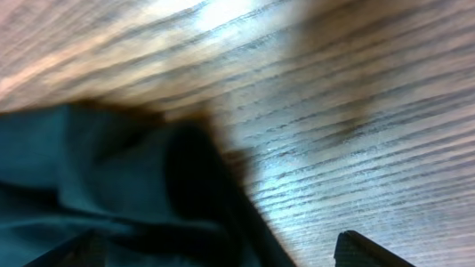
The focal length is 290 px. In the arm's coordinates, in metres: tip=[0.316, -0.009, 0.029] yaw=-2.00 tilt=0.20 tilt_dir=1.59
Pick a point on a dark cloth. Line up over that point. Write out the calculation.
Dark cloth: at (33, 188)
Spot straight below the gripper: (235, 177)
Offset right in the picture ≈ -0.100 m
Offset up in the picture ≈ -0.015 m
Picture right, in the arm's axes = (cos(yaw), sin(yaw)) = (cos(-2.00), sin(-2.00)) = (-0.416, -0.909)
Picture up, in the arm's axes = (-sin(yaw), cos(yaw)) = (0.909, -0.416)
Move = offset right × picture right + offset up × picture up = -0.100 × (-0.416, -0.909) + (-0.015) × (0.909, -0.416) = (0.028, 0.097) m
Target = tip + move = (0.316, -0.009) + (0.028, 0.097) = (0.344, 0.088) m
Length of the move = √(0.028² + 0.097²) = 0.101 m
Lined up to begin with (within 0.02 m)? 0.101 ≥ 0.02, so no
